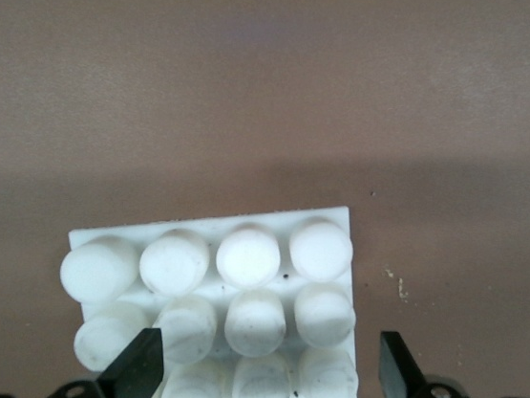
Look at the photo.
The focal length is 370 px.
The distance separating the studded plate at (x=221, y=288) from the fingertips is 35 mm.
